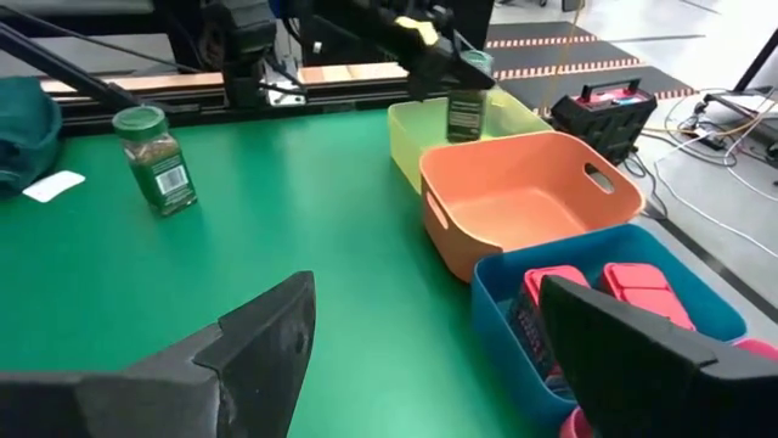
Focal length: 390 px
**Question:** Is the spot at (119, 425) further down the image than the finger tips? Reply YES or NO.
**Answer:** YES

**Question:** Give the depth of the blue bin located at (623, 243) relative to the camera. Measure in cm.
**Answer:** 38.2 centimetres

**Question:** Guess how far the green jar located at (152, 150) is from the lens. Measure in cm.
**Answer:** 38.5 centimetres

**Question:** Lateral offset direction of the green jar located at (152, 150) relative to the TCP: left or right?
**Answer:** Left

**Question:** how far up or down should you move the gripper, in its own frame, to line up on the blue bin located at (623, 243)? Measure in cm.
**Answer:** Down by 10.0 centimetres

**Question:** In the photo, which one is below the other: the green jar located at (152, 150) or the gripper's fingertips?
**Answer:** The gripper's fingertips

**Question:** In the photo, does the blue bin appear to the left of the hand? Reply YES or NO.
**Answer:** NO

